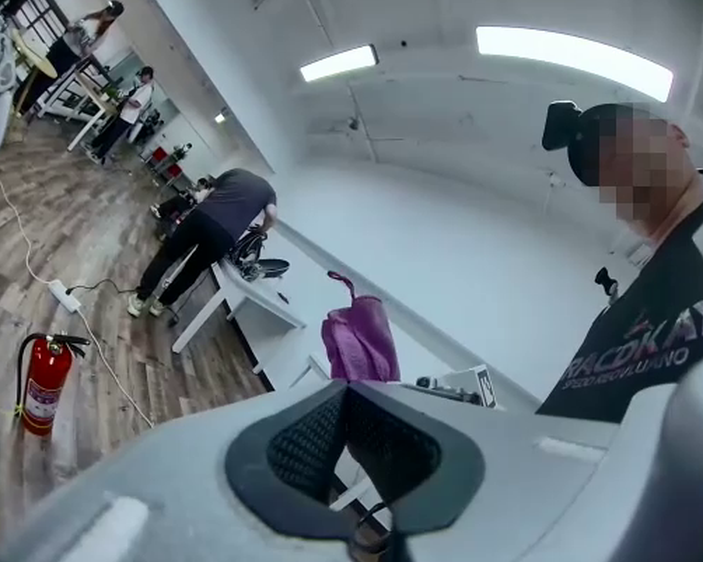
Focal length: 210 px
Depth reading at point 214,223? A rough figure will do.
Answer: ~1.3 m
distance from camera to point 315,252? A rough figure will do.
Answer: ~2.5 m
How far is point 324,163 from me, looking through this camera? A rough figure will do.
Answer: ~3.4 m
Point 168,132 — depth? A rough figure will do.
Answer: ~4.0 m
